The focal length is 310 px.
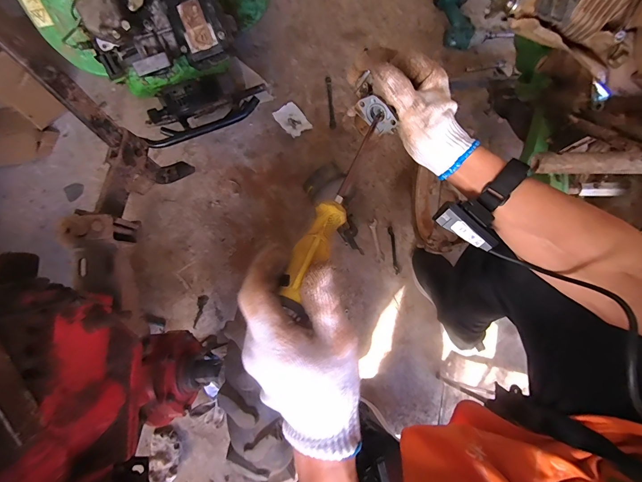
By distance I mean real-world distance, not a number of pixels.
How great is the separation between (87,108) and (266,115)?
60.8 centimetres

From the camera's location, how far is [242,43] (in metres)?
1.12

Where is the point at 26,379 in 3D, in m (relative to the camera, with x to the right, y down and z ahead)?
(-0.312, 0.146, 0.329)

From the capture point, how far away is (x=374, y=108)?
0.37 m

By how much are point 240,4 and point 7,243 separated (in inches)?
38.14

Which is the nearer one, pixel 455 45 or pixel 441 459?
pixel 441 459

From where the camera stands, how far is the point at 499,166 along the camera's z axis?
0.35 m

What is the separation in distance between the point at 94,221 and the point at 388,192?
2.380 feet

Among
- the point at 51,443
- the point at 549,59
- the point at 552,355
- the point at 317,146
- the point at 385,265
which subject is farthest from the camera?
the point at 317,146

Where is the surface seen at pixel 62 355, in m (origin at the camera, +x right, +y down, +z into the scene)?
(-0.311, 0.137, 0.373)

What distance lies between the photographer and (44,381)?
1.147 ft

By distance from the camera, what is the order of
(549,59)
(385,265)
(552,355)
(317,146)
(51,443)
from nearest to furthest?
(51,443)
(552,355)
(549,59)
(385,265)
(317,146)

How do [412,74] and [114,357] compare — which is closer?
[412,74]

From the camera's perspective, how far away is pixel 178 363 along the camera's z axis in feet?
2.07

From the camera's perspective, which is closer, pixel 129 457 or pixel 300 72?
pixel 129 457

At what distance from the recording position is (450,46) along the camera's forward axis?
1.06 meters

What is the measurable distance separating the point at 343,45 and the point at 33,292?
3.642 feet

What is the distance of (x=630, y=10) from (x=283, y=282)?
0.54m

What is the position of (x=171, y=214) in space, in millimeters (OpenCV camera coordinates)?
(-452, -79, 935)

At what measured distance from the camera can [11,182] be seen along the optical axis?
1002 mm

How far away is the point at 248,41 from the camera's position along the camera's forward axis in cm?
111.6

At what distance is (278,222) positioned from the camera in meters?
0.92

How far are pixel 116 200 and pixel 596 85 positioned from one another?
0.77m
